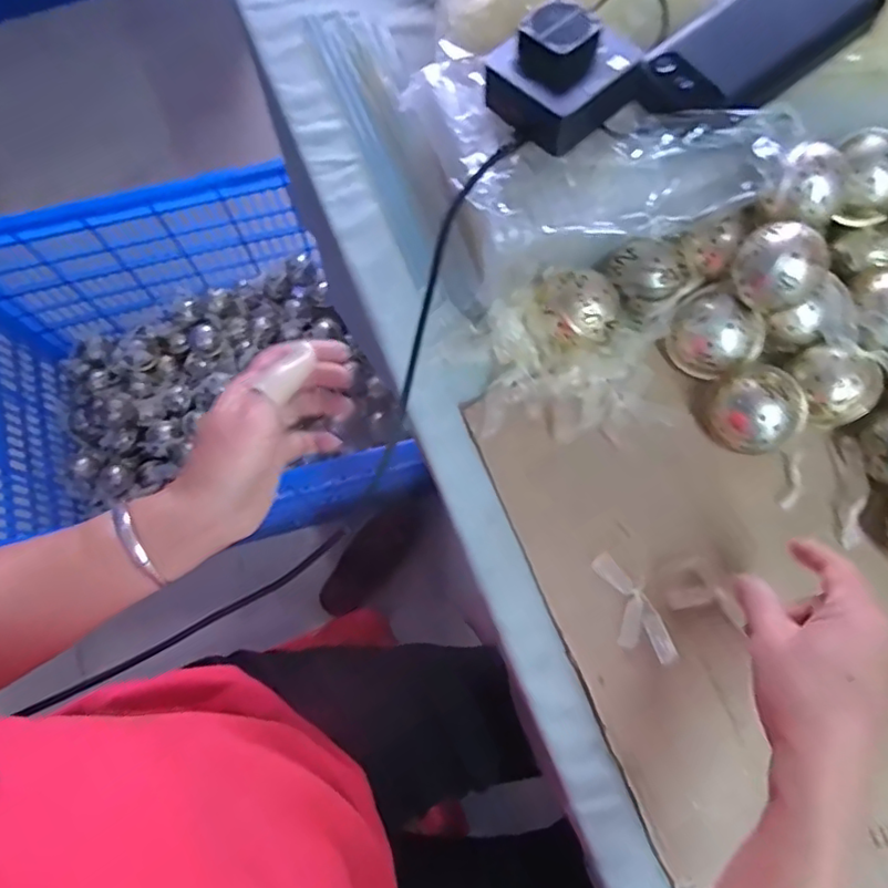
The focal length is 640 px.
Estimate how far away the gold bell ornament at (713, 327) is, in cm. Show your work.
Opposite edges: (742, 304), (683, 373)
Actual size: about 6.3 cm
Apparent size = sqrt((742 - 683)^2 + (373 - 304)^2) = 91 px
Distance from the camera = focal length * actual size / apparent size = 640 * 6.3 / 91 = 44.3 cm
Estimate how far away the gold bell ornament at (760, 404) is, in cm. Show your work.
Opposite edges: (697, 409), (808, 409)
Actual size: about 7.4 cm
Apparent size = 808 - 697 = 111 px
Distance from the camera = focal length * actual size / apparent size = 640 * 7.4 / 111 = 42.7 cm
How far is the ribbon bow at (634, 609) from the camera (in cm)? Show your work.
Opposite edges: (604, 552), (660, 664)
Actual size: about 8.1 cm
Apparent size = sqrt((660 - 604)^2 + (664 - 552)^2) = 125 px
Distance from the camera = focal length * actual size / apparent size = 640 * 8.1 / 125 = 41.5 cm
